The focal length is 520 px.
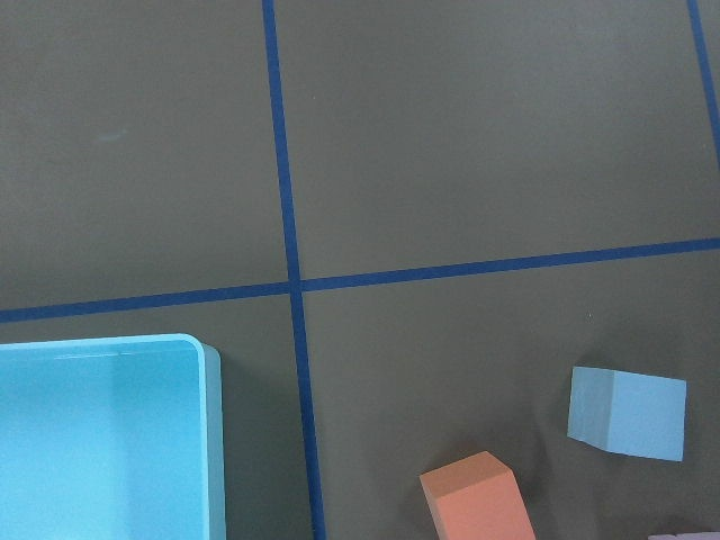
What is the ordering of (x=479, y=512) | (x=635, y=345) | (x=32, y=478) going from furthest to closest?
(x=635, y=345) → (x=32, y=478) → (x=479, y=512)

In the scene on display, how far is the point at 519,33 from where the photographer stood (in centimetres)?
48.1

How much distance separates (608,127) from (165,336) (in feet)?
1.367

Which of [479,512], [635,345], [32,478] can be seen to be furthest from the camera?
[635,345]

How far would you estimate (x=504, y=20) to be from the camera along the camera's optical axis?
1.578 feet

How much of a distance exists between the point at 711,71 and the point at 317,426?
48.8cm

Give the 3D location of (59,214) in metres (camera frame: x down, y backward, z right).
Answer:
(-0.048, -0.436, -0.251)

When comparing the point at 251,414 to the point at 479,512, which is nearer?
the point at 479,512

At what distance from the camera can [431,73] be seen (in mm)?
471

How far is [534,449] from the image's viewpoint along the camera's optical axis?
1.449 ft

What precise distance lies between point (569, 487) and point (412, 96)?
1.197 feet

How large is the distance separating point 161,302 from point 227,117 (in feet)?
0.552

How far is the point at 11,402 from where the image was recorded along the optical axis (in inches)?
16.32

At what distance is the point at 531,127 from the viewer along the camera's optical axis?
472 millimetres

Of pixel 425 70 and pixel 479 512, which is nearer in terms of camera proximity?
pixel 479 512

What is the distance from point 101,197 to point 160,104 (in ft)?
0.310

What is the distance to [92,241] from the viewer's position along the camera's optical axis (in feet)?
1.428

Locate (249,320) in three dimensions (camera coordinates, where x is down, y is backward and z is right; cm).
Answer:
(4.0, -43.7, -9.3)

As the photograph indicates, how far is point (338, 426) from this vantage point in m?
0.433

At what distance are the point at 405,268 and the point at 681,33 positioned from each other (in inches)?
13.72

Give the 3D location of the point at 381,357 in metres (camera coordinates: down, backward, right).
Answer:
(0.072, -0.442, 0.019)

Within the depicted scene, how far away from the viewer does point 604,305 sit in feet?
1.507
